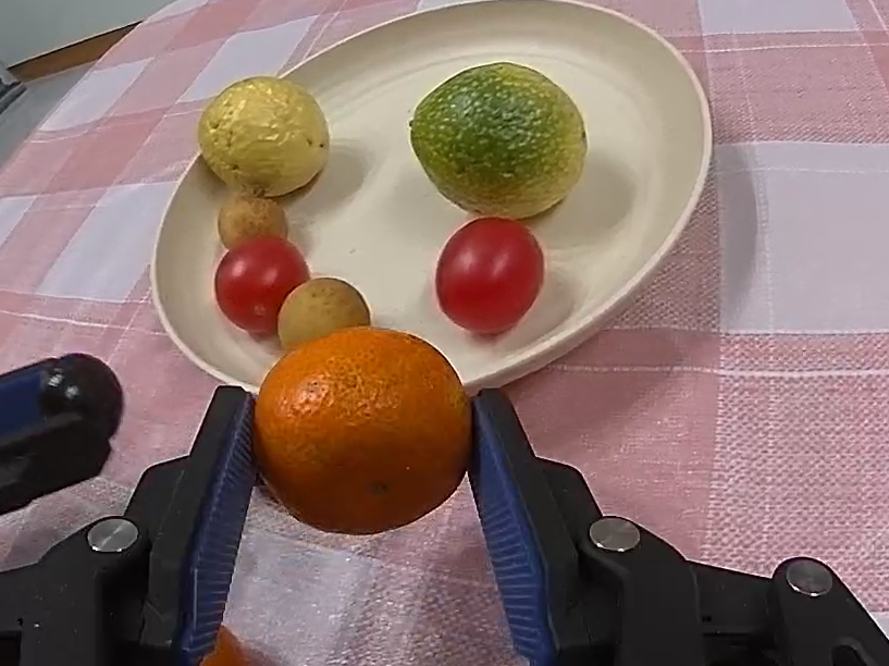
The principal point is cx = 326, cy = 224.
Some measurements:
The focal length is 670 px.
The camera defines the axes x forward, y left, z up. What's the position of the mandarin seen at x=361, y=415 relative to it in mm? (105, 0, -27)
